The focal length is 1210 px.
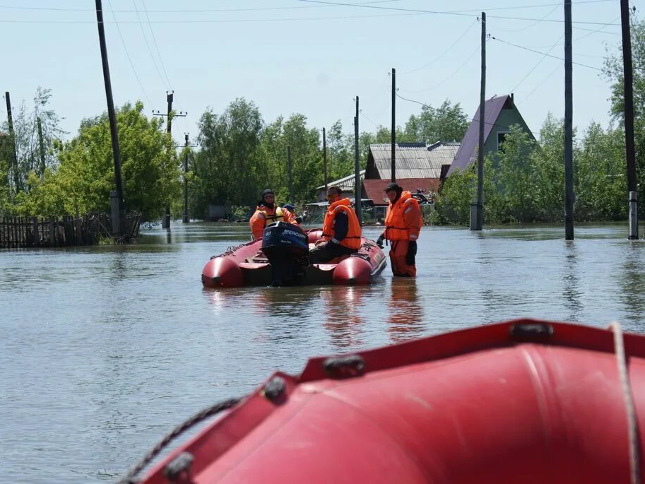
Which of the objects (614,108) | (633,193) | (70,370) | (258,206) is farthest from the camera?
(614,108)

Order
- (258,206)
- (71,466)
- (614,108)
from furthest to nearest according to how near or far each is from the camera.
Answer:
1. (614,108)
2. (258,206)
3. (71,466)

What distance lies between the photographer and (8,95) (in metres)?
72.1

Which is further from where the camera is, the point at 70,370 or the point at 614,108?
the point at 614,108

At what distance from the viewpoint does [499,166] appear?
79.3 m

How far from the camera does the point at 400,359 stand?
338 centimetres

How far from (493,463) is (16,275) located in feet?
73.6

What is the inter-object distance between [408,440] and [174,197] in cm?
5578

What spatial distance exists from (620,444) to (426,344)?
590 mm

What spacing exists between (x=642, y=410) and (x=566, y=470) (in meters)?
0.26

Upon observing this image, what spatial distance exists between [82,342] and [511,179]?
65185 millimetres

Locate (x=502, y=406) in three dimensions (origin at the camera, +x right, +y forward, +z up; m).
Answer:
(0.48, 3.24, -0.44)

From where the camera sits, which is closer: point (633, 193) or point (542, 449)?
point (542, 449)

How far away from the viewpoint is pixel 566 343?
3434mm

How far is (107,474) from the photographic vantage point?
6183mm

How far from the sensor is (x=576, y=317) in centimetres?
1290

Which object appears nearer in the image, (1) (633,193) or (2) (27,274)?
(2) (27,274)

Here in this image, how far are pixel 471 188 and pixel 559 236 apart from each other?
29158mm

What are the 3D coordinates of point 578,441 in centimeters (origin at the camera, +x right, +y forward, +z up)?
(68, 323, -53)

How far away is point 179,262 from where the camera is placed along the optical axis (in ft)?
95.4

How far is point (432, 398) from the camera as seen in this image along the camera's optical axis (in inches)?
127

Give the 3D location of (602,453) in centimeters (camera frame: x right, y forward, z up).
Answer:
(74, 321, -56)

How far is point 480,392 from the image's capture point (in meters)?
3.26
